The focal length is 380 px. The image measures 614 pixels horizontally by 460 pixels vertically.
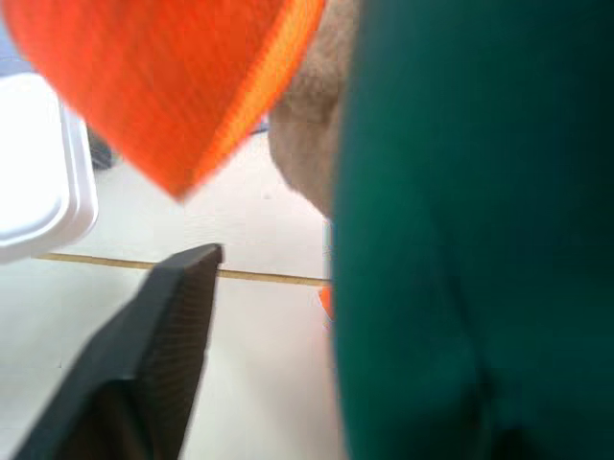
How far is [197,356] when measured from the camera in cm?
7.6

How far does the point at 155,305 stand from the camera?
0.222 feet

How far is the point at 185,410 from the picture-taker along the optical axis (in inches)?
2.77

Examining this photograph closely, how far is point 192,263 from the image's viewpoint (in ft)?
0.260
